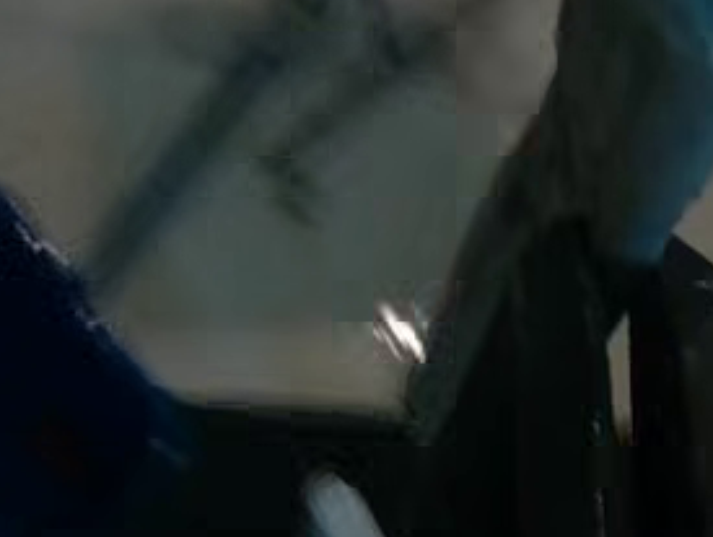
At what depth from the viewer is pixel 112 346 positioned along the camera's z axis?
0.74 m

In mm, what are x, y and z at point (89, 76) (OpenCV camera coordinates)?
(-240, -176, 985)

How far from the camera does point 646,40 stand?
0.07 m

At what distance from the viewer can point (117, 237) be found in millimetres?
911

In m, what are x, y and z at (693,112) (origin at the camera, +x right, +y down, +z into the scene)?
(0.025, -0.012, 0.075)

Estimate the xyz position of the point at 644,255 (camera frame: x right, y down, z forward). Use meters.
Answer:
(0.025, -0.001, 0.089)

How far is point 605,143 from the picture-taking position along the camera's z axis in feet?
0.27

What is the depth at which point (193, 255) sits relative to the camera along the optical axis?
3.020 ft

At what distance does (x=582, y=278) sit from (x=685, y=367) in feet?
0.04

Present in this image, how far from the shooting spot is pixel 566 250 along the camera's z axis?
90 mm

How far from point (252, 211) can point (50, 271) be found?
24.6cm

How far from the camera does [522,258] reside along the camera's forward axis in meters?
0.09

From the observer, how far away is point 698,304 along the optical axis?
3.31 inches

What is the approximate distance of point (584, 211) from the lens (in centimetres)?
8.8
